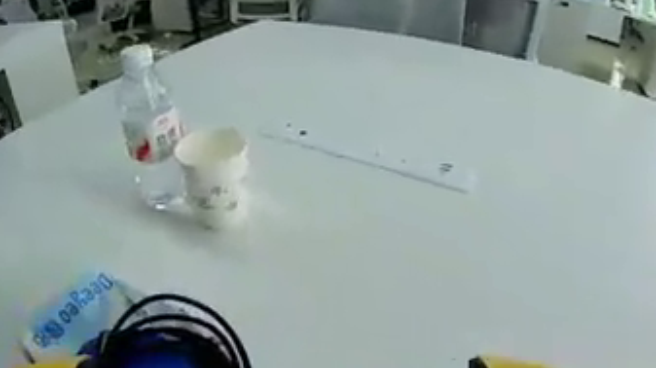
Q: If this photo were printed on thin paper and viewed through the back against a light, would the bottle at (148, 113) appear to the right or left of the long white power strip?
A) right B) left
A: A
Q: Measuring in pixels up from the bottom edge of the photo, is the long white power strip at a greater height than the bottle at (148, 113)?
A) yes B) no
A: B
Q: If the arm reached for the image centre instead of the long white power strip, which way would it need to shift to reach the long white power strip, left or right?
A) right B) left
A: A
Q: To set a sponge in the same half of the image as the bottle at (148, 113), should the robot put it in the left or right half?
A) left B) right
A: A
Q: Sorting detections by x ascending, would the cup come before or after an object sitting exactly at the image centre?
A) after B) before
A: B
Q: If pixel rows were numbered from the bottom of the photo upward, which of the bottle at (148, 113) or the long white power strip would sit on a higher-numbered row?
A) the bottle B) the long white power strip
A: A
